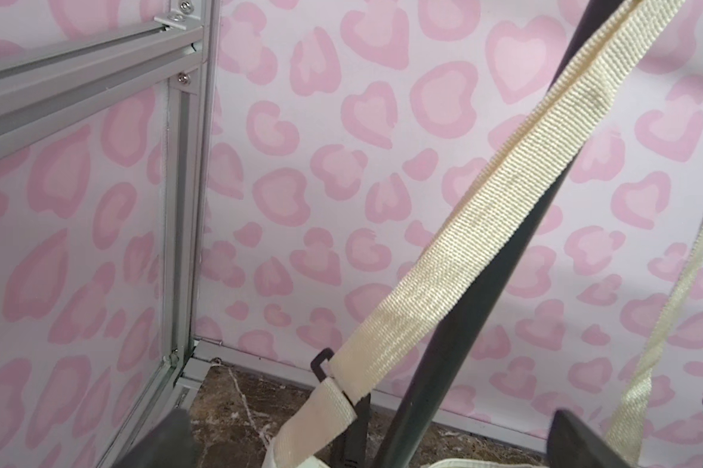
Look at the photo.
With a tolerance of 0.04 meters, is the gripper pointed at the cream strap at pixel (527,164)?
No.
If the gripper moves 0.2 meters in the direction it points, is it still short of the cream strap at pixel (527,164), or not?
No.
